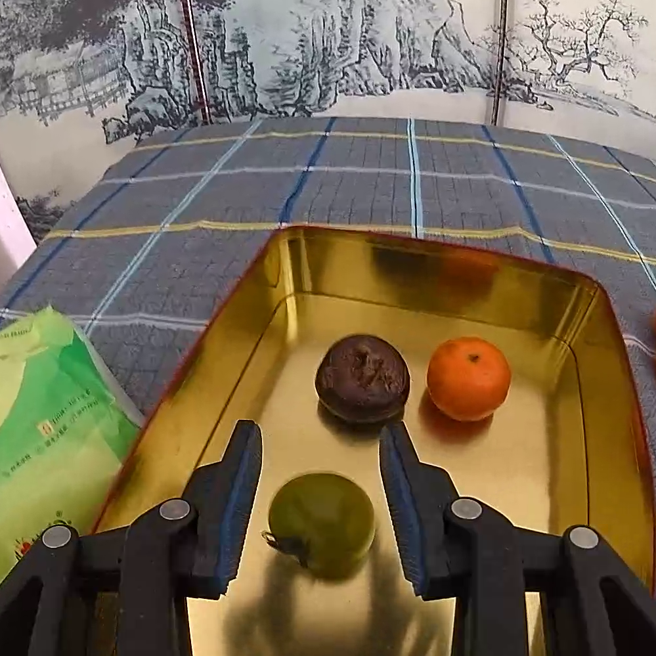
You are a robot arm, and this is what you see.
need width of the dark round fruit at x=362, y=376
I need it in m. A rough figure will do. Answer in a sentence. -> The dark round fruit at x=362, y=376 is roughly 0.04 metres across.
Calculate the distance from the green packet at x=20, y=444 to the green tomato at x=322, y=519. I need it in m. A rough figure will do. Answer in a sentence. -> Taking depth into account, the green packet at x=20, y=444 and the green tomato at x=322, y=519 are 0.11 metres apart.
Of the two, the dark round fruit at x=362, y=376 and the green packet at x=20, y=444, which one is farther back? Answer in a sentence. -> Between the dark round fruit at x=362, y=376 and the green packet at x=20, y=444, the more distant from the lens is the dark round fruit.
